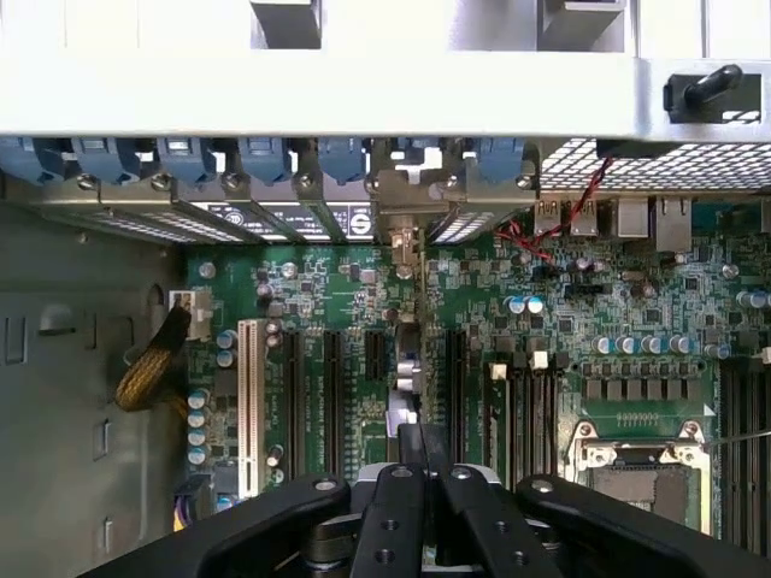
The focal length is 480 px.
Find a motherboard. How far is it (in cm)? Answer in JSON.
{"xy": [574, 364], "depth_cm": 24.2}
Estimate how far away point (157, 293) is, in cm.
22.5
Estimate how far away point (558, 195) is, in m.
0.21
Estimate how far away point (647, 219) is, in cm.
21.6
